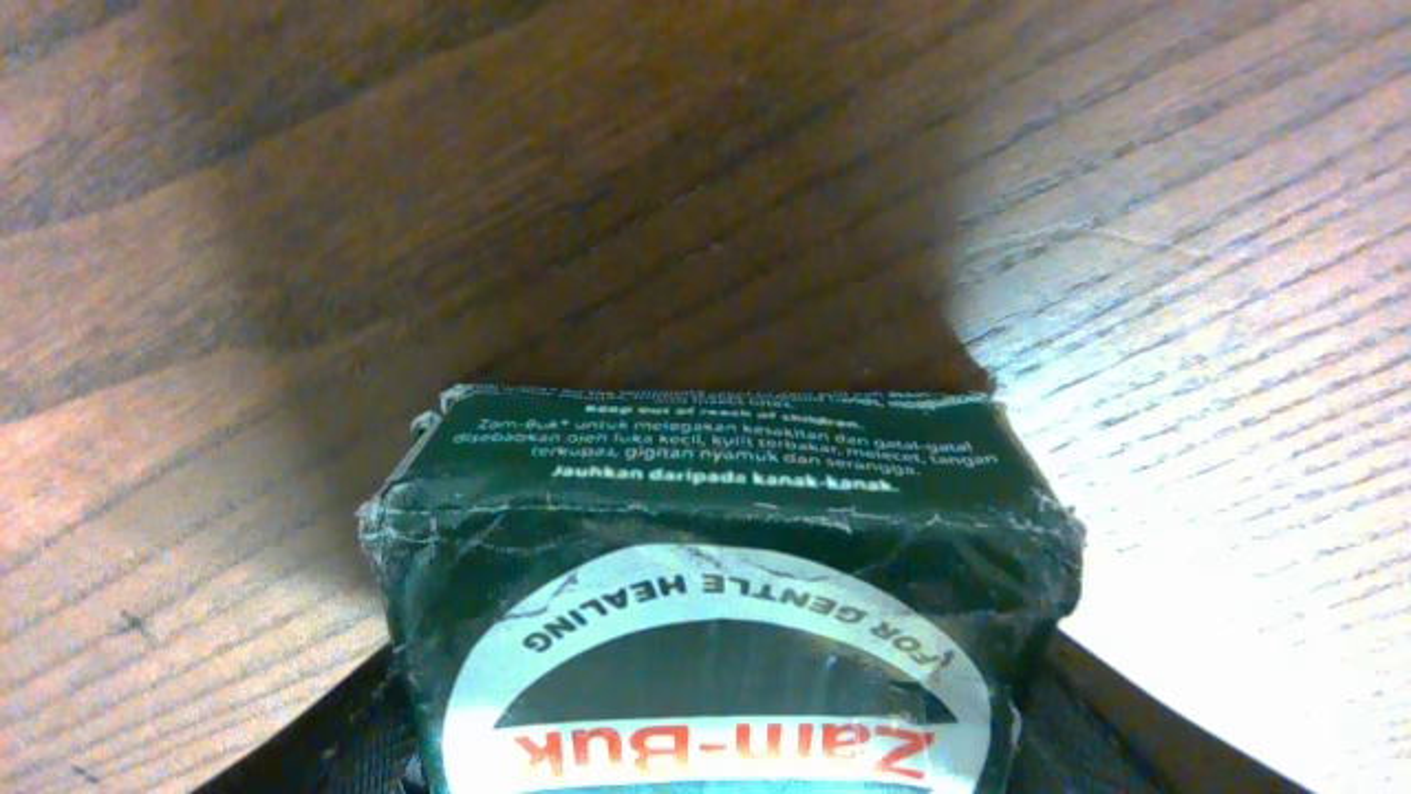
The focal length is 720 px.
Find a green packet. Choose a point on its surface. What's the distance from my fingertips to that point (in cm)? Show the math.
Where the fingertips would meet: pixel (697, 656), depth ≈ 9.5 cm
Green packet: pixel (733, 587), depth ≈ 6.0 cm
Forward = object depth − fingertip depth = 6.0 − 9.5 = -3.5 cm
Right of the fingertips ≈ 0.3 cm
Down from the fingertips ≈ -1.8 cm
Straight-line distance = √(forward² + right² + down²) = √((-3.5)² + 0.3² + (-1.8)²) = 3.9 cm
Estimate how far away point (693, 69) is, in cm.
6.7
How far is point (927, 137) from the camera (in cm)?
7.0
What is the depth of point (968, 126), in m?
0.070
